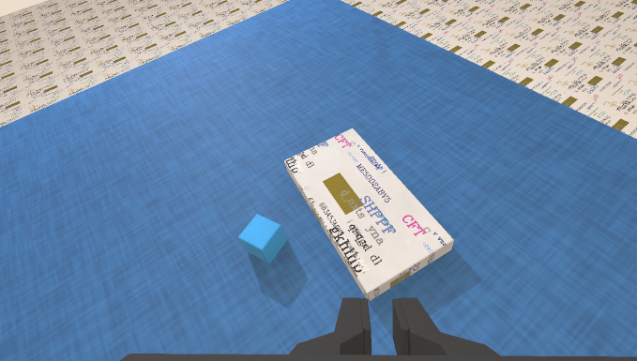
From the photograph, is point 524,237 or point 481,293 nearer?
point 481,293

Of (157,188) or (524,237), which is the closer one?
(524,237)

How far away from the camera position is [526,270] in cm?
31.8

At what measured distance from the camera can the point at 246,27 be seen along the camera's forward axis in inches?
27.46

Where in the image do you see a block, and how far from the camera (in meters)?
[263,238], 0.349 meters

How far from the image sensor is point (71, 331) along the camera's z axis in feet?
1.172

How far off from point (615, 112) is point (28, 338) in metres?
2.131

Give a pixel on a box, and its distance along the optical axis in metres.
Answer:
[367, 213], 0.358 metres

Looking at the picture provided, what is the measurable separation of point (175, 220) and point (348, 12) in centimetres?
51.4

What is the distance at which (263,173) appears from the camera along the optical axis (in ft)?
1.459

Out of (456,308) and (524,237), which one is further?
(524,237)

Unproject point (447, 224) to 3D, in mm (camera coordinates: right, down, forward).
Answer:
(136, 46, 360)

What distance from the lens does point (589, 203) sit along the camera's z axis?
347 mm

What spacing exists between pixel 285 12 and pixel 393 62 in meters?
0.297

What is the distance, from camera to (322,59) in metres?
0.586

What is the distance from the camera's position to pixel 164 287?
1.213ft

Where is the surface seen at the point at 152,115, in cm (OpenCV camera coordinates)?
(-26.0, -10.3, 55.7)

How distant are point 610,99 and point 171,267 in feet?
6.790

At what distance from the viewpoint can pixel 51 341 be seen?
1.162 feet
